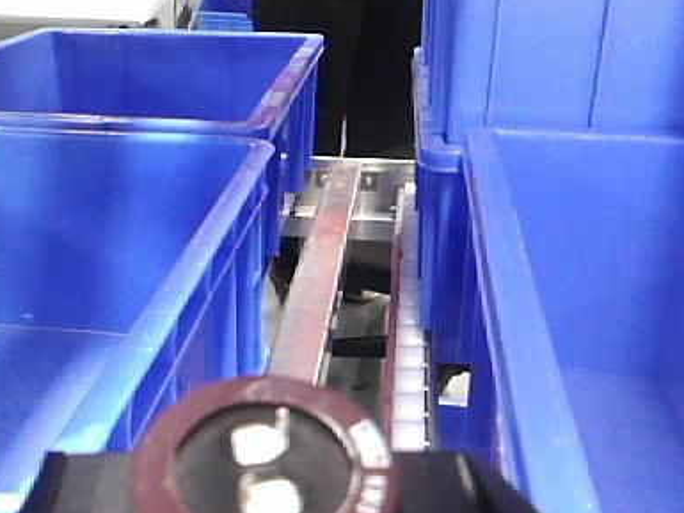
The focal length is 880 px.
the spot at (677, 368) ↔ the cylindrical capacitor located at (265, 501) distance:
58.7 cm
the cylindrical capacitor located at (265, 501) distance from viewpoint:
9.1 cm
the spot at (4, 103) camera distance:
88.1 cm
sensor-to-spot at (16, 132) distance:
59.1 cm
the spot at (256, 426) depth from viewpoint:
10.0 cm
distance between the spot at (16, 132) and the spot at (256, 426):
54.6 cm
